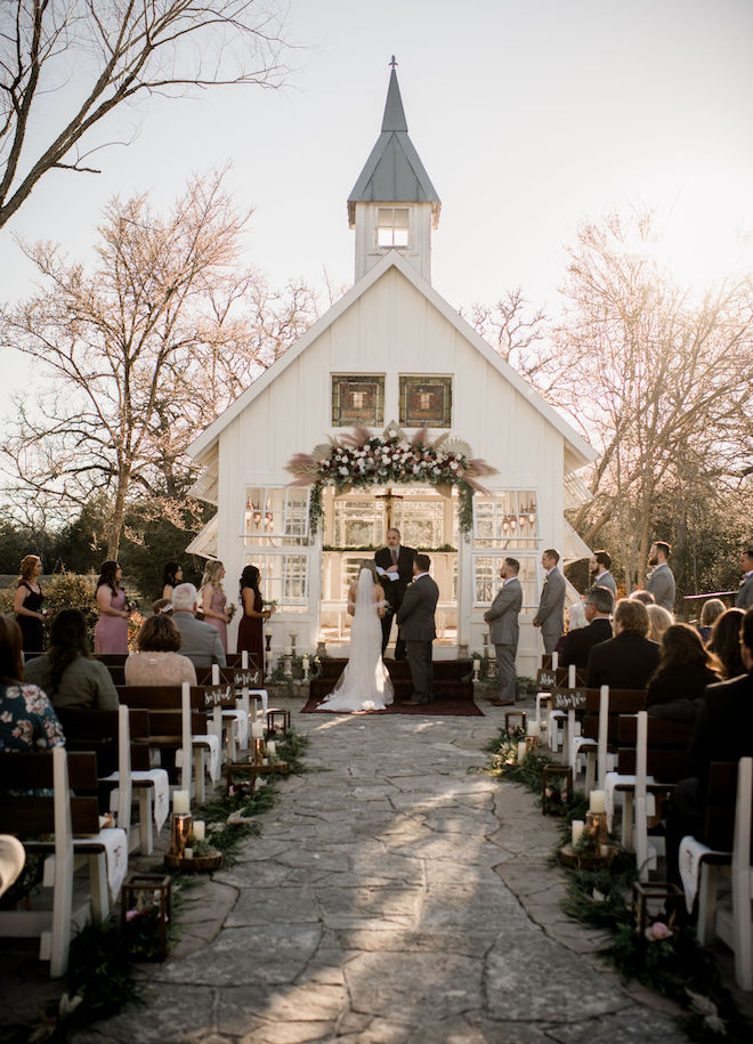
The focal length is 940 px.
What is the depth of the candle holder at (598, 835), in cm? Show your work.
Opposite edges: (594, 812), (600, 854)
Actual size ~ 25.6 cm
Size in the image = sqrt((600 - 594)**2 + (854 - 812)**2) = 42 px
Depth = focal length * actual size / size in the image = 940 * 25.6 / 42 = 573.0 cm
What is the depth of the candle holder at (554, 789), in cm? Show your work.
Opposite edges: (557, 764), (555, 814)
Actual size ~ 38.9 cm
Size in the image = sqrt((557 - 555)**2 + (814 - 764)**2) = 50 px
Depth = focal length * actual size / size in the image = 940 * 38.9 / 50 = 731.3 cm
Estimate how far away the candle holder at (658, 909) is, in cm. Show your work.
Opposite edges: (658, 881), (658, 938)
Actual size ~ 26.8 cm
Size in the image = 938 - 881 = 57 px
Depth = focal length * actual size / size in the image = 940 * 26.8 / 57 = 442.0 cm
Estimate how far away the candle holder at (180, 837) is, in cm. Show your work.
Opposite edges: (183, 813), (182, 856)
Actual size ~ 25.7 cm
Size in the image = sqrt((183 - 182)**2 + (856 - 813)**2) = 43 px
Depth = focal length * actual size / size in the image = 940 * 25.7 / 43 = 561.8 cm
